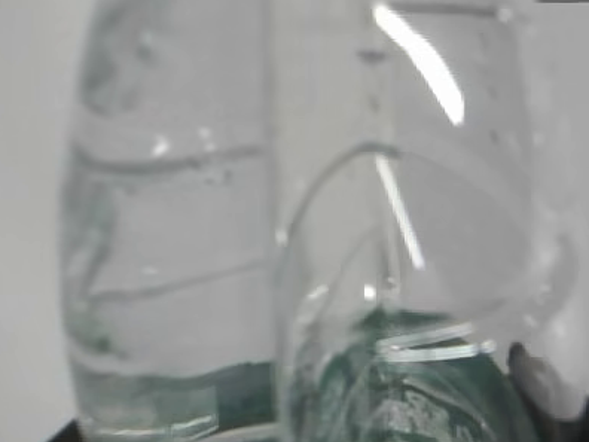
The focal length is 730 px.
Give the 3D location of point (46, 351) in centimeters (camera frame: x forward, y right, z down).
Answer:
(38.1, -12.6, 6.7)

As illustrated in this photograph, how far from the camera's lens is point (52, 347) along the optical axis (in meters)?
0.388

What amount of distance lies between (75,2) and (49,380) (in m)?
0.198

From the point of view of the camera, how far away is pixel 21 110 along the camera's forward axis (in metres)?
0.356

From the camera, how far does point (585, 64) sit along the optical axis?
33.0 cm

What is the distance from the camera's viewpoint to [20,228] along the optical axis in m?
0.356

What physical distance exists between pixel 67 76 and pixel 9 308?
0.408ft

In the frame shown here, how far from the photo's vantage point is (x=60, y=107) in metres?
0.388

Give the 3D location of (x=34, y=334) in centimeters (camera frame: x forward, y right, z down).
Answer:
(37.0, -12.8, 5.6)

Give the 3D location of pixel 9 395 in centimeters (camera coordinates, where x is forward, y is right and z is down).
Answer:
(35.1, -13.3, 8.2)

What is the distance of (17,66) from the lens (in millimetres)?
353

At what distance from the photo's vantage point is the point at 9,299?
13.75 inches

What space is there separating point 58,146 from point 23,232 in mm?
51

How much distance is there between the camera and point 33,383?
369 millimetres

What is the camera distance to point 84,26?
15.69 inches
